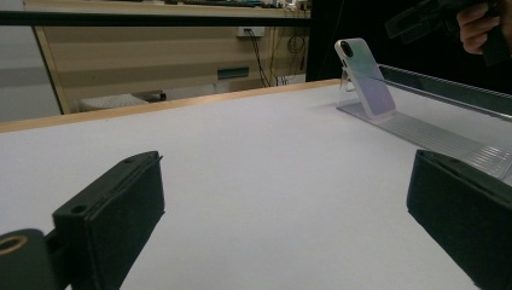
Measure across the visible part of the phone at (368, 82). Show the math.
Actual size ~ 14.8 cm
Edge pixels: (347, 39), (385, 116)
Apparent size = sqrt((385 - 347)**2 + (116 - 39)**2) = 86 px
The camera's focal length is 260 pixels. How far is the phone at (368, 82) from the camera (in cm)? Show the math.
Distance = focal length * actual size / apparent size = 260 * 14.8 / 86 = 44.7 cm
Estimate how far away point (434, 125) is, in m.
0.422
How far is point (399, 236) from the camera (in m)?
0.215
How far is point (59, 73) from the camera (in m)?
1.145
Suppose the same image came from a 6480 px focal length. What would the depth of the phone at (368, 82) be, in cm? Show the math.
Distance = focal length * actual size / apparent size = 6480 * 14.8 / 86 = 1115.2 cm
